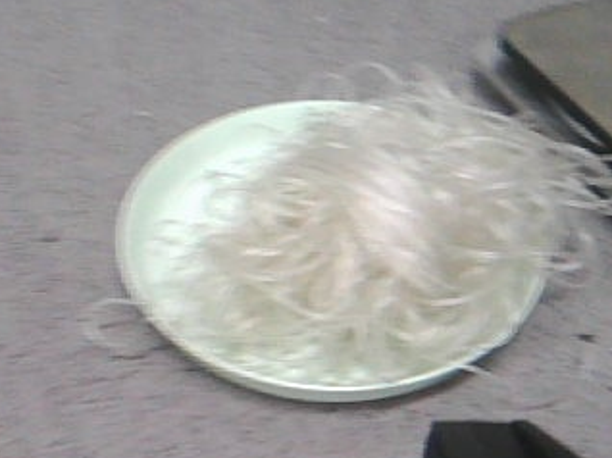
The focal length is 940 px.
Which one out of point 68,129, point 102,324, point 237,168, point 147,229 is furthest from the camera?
point 68,129

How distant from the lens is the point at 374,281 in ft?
1.158

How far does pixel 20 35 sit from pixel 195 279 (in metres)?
0.267

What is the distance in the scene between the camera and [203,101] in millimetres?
519

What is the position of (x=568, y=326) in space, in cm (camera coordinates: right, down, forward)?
(10.9, 4.1, 40.7)

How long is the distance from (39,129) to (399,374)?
0.813 feet

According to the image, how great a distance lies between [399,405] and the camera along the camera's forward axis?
0.374 m

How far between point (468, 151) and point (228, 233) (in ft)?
0.329

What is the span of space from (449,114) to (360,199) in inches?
2.68

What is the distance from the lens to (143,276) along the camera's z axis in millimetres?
398

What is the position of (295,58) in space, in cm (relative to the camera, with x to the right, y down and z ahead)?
(-0.6, -9.8, 55.1)

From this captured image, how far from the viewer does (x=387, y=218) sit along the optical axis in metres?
0.349

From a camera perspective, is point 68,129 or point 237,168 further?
point 68,129

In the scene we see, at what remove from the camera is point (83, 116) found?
50.6 cm

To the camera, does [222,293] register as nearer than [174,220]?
Yes

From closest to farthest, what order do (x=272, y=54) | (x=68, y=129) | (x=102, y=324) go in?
1. (x=102, y=324)
2. (x=68, y=129)
3. (x=272, y=54)

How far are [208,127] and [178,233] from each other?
63 mm

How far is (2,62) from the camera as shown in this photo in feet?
1.780

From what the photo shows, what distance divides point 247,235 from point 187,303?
41mm

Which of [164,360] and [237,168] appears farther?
[237,168]

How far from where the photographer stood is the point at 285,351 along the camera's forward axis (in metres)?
0.365

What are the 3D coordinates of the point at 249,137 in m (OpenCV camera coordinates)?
(-0.029, -0.046, 0.475)

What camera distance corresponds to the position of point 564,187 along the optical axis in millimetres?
424
